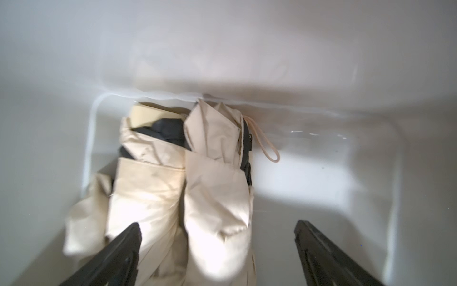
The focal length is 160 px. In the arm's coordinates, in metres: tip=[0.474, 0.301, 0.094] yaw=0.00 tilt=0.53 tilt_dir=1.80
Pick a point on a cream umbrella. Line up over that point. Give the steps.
Cream umbrella: at (217, 193)
Where the gripper would land: (227, 216)
Gap right in the image: about -0.008 m
Gap up in the image: about 0.016 m
Image right, in the arm's axes = (cos(yaw), sin(yaw)) = (cos(0.00), sin(0.00)) = (1.000, 0.000)
Image up, in the arm's axes = (-sin(yaw), cos(yaw)) = (0.000, 1.000)
Move = gap right * image right + gap up * image up = -0.008 * (1.000, 0.000) + 0.016 * (0.000, 1.000) = (-0.008, 0.016) m
Goal = tip + move = (0.474, 0.301) + (-0.008, 0.016) = (0.466, 0.317) m
Distance to move = sqrt((-0.008)^2 + 0.016^2) = 0.018 m
Already lined up (within 0.02 m)? 0.018 < 0.02, so yes
